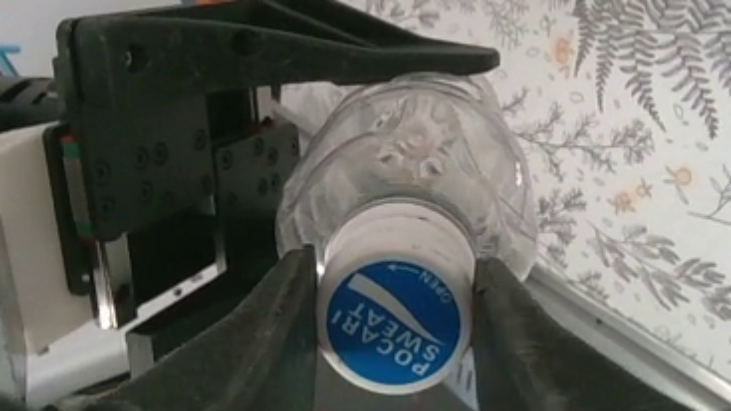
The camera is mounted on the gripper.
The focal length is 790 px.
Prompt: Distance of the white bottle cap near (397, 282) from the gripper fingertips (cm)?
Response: 0.9 cm.

